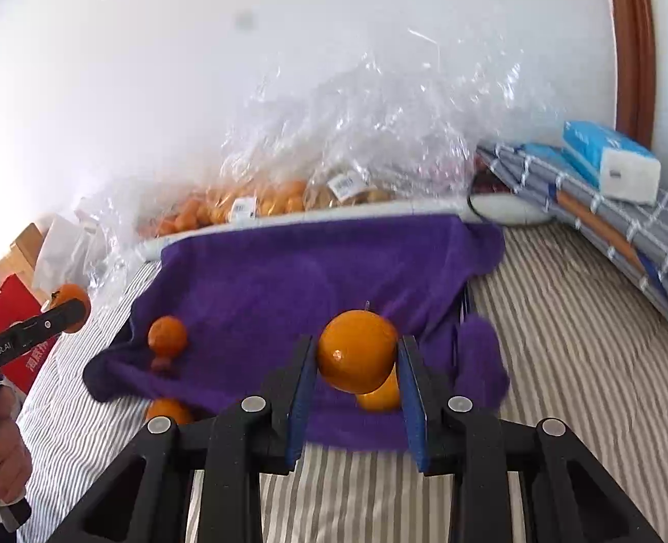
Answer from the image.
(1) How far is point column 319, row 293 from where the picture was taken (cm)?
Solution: 28.8 centimetres
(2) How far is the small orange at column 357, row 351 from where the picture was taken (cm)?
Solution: 10.8 centimetres
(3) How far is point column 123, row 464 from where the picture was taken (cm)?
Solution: 5.3 centimetres
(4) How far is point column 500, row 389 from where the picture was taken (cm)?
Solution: 16.9 centimetres
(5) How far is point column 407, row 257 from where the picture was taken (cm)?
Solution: 29.1 centimetres
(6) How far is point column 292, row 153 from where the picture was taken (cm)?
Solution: 43.1 centimetres
